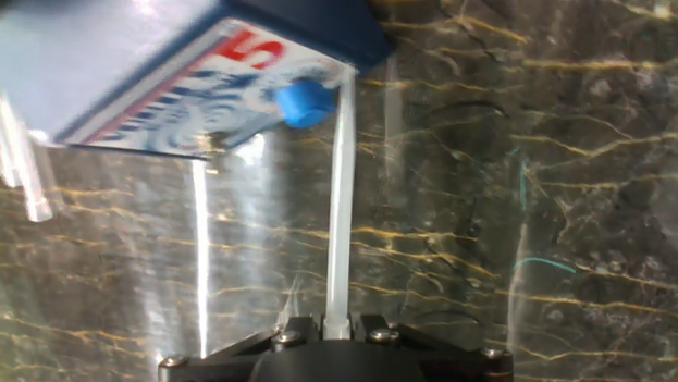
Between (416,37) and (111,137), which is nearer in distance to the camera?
(111,137)

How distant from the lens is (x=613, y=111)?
0.851 feet

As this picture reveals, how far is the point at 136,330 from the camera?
0.45 metres

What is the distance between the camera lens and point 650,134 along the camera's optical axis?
0.849ft

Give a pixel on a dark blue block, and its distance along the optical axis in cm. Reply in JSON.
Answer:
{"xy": [156, 49], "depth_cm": 17.0}

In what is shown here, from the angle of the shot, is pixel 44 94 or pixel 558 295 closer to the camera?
pixel 44 94

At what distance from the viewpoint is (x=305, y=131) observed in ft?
1.04

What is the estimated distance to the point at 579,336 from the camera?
1.052 ft

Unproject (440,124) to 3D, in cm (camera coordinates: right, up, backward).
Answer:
(6.0, 3.9, -29.0)

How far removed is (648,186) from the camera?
0.27m

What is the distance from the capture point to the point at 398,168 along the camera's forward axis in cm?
31.0

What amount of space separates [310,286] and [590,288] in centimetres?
18.9

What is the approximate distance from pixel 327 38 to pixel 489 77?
0.354 ft

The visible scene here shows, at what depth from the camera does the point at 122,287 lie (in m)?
0.43

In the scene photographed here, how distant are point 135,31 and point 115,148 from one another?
3.19 inches

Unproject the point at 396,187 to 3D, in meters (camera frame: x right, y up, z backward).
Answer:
(0.037, 0.002, -0.316)

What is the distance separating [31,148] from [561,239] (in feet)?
1.30

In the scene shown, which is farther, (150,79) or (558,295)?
(558,295)
